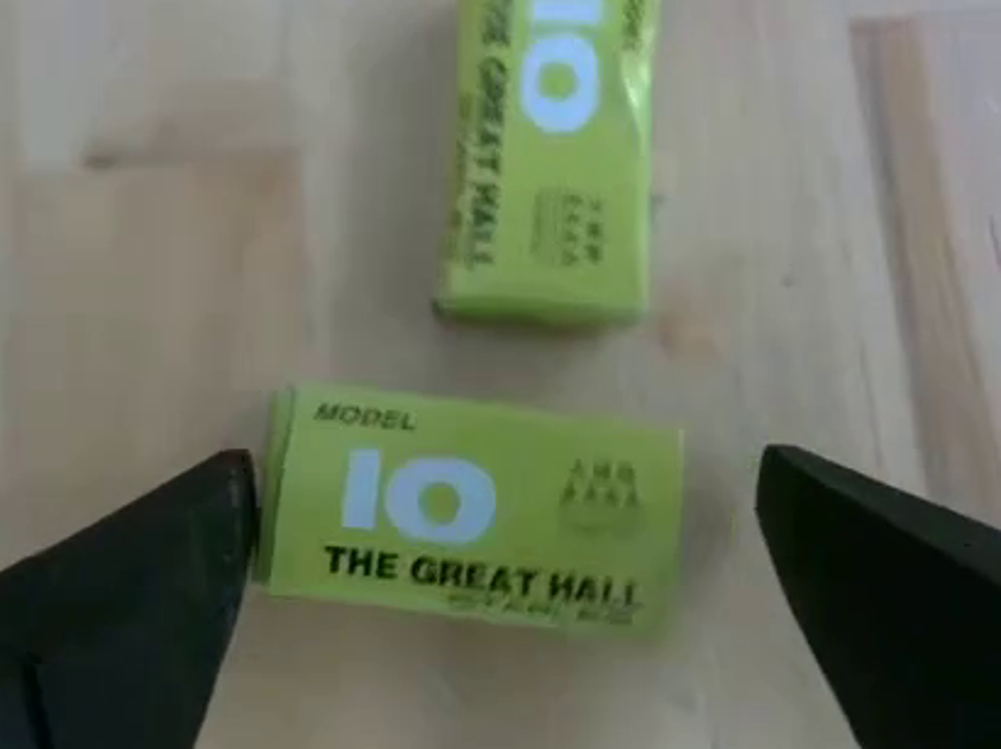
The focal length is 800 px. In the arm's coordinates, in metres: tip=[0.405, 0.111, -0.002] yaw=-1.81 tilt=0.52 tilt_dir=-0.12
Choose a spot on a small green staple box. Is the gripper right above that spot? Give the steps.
Small green staple box: pixel (465, 508)
Going straight down, the gripper lands at: (531, 495)
Error right in the picture ~ -0.009 m
Error up in the picture ~ -0.001 m
Picture right, in the arm's axes = (cos(yaw), sin(yaw)) = (cos(-1.81), sin(-1.81)) = (-0.237, -0.972)
Picture up, in the arm's axes = (-sin(yaw), cos(yaw)) = (0.972, -0.237)
Move = error right * picture right + error up * picture up = -0.009 * (-0.237, -0.972) + (-0.001) * (0.972, -0.237) = (0.001, 0.009) m
Goal = tip + move = (0.405, 0.111) + (0.001, 0.009) = (0.406, 0.120) m
Distance to move = sqrt(0.001**2 + 0.009**2) = 0.009 m
Lined up (within 0.02 m)? 0.009 < 0.02, so yes
